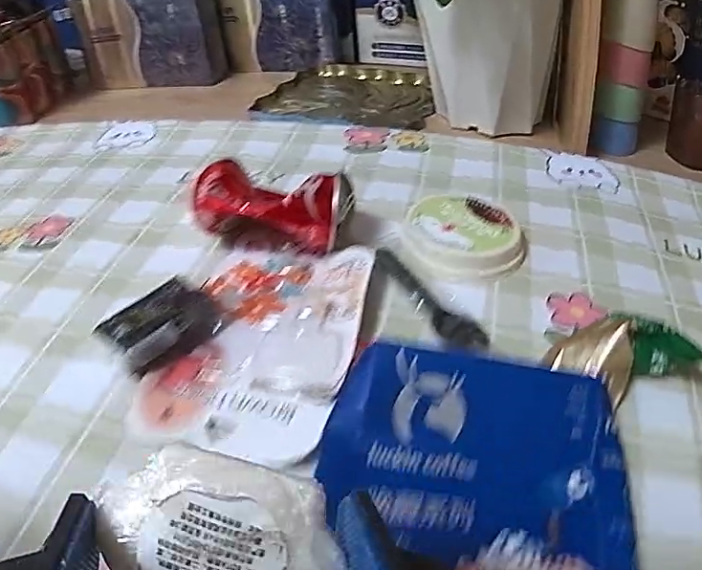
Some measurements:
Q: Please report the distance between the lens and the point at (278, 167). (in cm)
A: 51.3 cm.
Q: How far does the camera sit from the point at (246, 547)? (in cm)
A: 10.1 cm.
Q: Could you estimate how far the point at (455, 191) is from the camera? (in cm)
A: 47.5 cm.
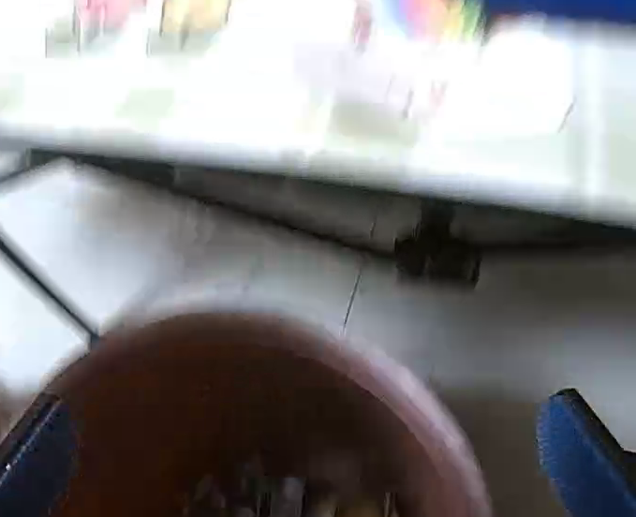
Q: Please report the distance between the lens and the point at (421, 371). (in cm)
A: 60.8 cm.
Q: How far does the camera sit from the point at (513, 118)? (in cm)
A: 12.8 cm.
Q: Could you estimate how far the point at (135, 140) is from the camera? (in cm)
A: 14.7 cm.
